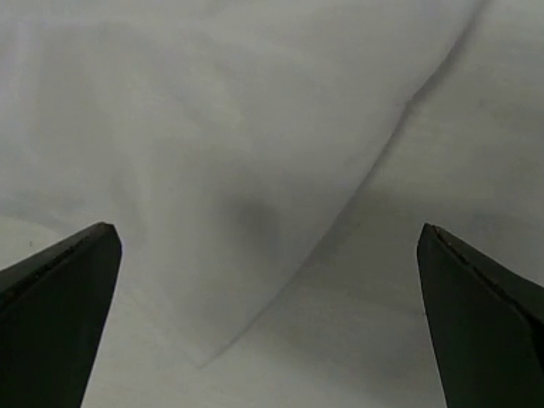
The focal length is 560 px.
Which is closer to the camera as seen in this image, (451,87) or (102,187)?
(451,87)

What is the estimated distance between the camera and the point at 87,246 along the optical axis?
129 millimetres

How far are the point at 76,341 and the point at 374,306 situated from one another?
0.393 ft

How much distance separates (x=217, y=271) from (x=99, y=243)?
0.095 metres

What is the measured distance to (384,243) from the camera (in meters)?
0.200

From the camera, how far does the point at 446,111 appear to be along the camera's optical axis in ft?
0.575

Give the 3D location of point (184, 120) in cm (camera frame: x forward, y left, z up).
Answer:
(20.5, 3.2, 3.1)

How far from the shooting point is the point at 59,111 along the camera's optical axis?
0.222 m

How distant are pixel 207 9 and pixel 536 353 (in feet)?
0.492

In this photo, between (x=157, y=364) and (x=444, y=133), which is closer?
(x=444, y=133)

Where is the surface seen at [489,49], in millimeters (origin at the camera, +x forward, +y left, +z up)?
(164, -66, 47)

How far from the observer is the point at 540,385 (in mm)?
79

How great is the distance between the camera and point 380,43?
0.173 m

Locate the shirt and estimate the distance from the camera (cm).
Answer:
[192, 39], 19.2 cm

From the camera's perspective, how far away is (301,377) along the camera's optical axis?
0.236 meters

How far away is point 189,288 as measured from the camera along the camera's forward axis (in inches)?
9.28

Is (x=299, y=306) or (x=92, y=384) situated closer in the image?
(x=299, y=306)

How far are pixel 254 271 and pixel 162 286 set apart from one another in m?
0.044
